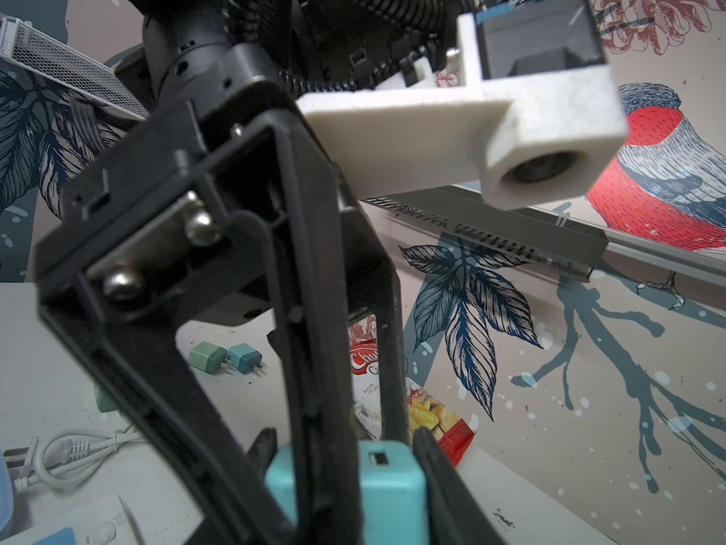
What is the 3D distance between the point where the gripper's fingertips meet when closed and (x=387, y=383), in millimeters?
33

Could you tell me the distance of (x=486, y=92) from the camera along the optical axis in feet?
0.275

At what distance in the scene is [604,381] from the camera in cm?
55.4

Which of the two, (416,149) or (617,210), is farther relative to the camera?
(617,210)

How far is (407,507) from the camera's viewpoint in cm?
7.3

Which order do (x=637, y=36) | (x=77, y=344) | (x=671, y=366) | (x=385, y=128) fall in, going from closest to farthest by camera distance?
1. (x=77, y=344)
2. (x=385, y=128)
3. (x=671, y=366)
4. (x=637, y=36)

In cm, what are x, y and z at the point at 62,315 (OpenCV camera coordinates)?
(-6.3, 0.8, 6.0)

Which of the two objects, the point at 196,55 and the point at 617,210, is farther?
the point at 617,210

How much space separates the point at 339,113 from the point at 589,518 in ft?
2.446

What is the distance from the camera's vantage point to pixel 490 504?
46.8 centimetres

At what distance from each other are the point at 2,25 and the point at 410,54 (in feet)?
2.120

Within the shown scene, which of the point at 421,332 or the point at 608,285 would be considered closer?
the point at 608,285

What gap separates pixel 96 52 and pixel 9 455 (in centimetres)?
60.0

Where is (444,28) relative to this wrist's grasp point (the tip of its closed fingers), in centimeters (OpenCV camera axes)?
(3.5, -12.9, 1.3)

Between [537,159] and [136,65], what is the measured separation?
178 mm

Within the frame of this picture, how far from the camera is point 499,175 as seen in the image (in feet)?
0.299

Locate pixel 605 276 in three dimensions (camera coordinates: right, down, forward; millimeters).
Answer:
(419, 6, 559)

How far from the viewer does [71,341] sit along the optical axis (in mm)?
58

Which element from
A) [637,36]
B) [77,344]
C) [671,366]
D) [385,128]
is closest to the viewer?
[77,344]

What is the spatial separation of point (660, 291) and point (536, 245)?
0.248m

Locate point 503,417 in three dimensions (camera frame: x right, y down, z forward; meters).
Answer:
(0.270, 0.264, 0.619)

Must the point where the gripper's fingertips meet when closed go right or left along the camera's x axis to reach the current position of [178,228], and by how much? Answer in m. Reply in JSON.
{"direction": "left", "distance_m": 0.031}

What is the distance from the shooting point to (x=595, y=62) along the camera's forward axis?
8.1cm

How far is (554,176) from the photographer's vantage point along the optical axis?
9.5cm

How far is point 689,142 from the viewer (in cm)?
51.6

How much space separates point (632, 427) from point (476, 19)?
0.674m

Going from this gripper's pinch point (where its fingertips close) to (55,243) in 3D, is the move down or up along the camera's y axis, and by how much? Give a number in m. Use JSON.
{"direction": "up", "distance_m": 0.055}
